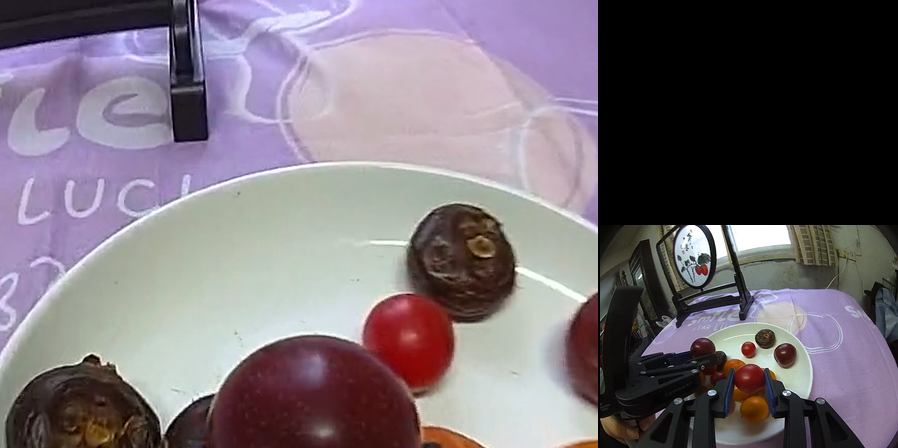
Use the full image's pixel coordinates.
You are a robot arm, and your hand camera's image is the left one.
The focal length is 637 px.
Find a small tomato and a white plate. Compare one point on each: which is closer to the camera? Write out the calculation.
Small tomato: at (406, 337), depth ≈ 19.5 cm
White plate: at (217, 267), depth ≈ 22.0 cm
Depths: 19.5 < 22.0
Closer to the camera: small tomato
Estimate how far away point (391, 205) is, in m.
0.238
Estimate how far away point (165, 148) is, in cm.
29.0
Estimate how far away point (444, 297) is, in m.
0.219
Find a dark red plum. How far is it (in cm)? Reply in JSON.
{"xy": [310, 433], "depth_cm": 9.8}
